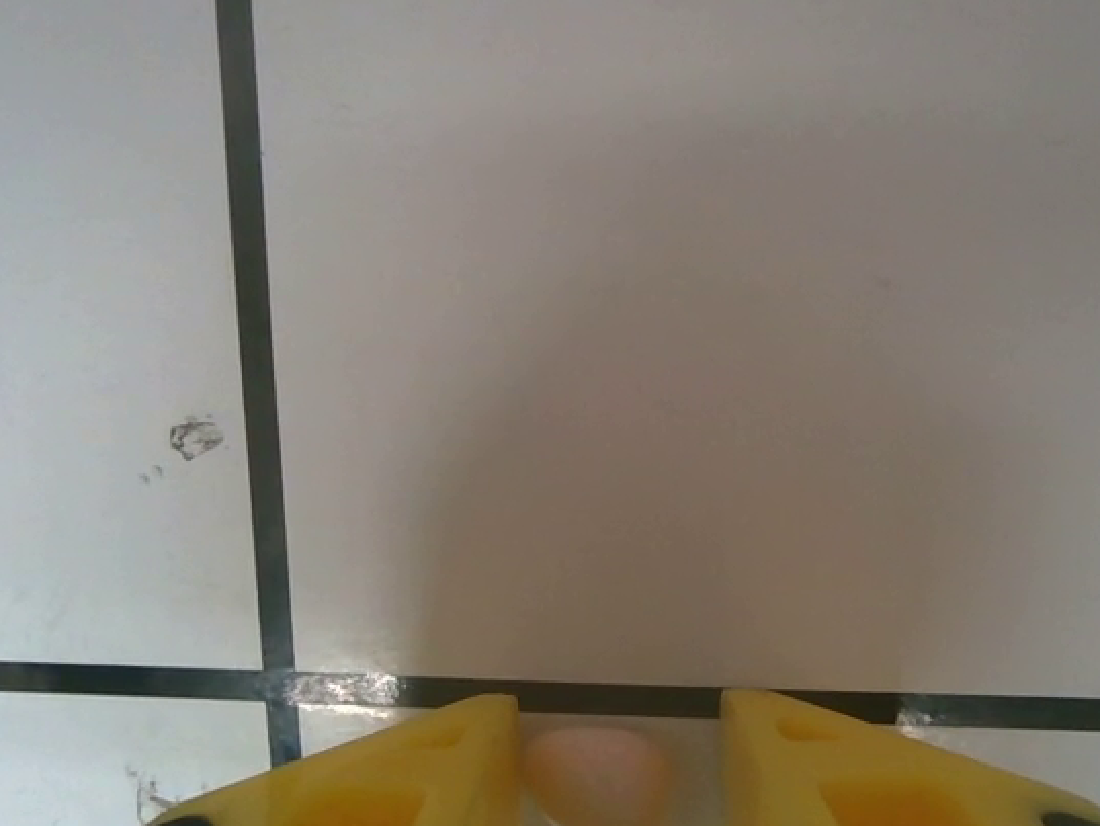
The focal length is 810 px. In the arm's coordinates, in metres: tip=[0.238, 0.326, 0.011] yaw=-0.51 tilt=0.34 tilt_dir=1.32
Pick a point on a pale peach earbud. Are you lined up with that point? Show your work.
Pale peach earbud: at (597, 779)
Where the gripper would land: (619, 733)
Offset right in the picture ≈ -0.001 m
Offset up in the picture ≈ -0.002 m
Picture right, in the arm's axes = (cos(yaw), sin(yaw)) = (cos(-0.51), sin(-0.51)) = (0.873, -0.488)
Picture up, in the arm's axes = (-sin(yaw), cos(yaw)) = (0.488, 0.873)
Move = offset right × picture right + offset up × picture up = -0.001 × (0.873, -0.488) + (-0.002) × (0.488, 0.873) = (-0.002, -0.001) m
New position = tip + move = (0.238, 0.326) + (-0.002, -0.001) = (0.236, 0.325) m
Length of the move = √((-0.002)² + (-0.001)²) = 0.002 m
Lined up (within 0.02 m)? 0.002 < 0.02, so yes
